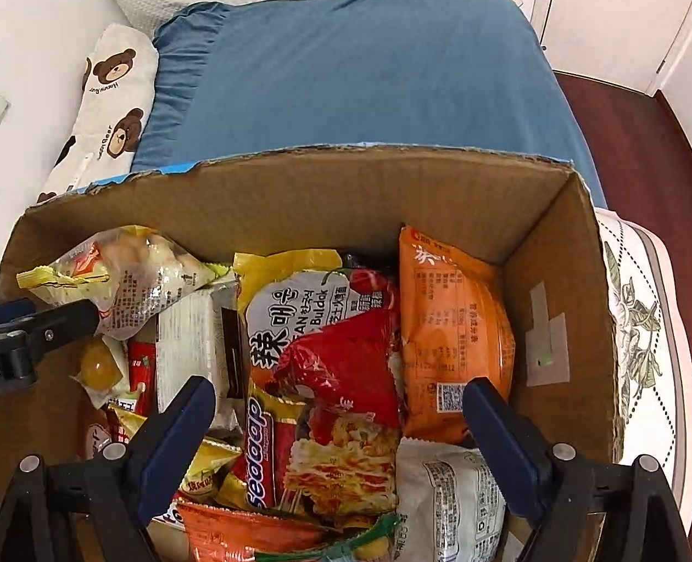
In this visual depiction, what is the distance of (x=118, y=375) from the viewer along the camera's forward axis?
0.636ft

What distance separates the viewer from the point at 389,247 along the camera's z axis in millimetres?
181

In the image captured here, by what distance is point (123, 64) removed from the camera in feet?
2.54

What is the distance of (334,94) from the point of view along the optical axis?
738 millimetres

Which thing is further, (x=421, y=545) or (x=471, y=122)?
(x=471, y=122)

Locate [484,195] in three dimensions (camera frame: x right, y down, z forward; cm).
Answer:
(5.7, -3.5, 12.8)

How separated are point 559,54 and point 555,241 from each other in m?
1.75

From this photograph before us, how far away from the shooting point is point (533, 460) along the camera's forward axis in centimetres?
6.6

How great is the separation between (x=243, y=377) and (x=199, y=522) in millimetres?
93

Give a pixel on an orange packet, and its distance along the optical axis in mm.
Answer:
(456, 332), 154 mm

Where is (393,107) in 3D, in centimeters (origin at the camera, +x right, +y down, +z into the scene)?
(11.1, -39.6, 70.0)

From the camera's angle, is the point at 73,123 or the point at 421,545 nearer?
the point at 421,545

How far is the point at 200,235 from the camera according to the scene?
17.7 cm

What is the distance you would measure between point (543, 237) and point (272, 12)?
47.40 inches

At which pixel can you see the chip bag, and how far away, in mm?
[137,271], 160 mm

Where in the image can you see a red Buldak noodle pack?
(324, 348)

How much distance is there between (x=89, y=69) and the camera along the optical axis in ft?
2.48

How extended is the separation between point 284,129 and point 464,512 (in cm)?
79.3

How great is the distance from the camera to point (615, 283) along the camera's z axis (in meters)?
0.20

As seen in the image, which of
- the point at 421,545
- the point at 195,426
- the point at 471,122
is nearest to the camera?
the point at 195,426
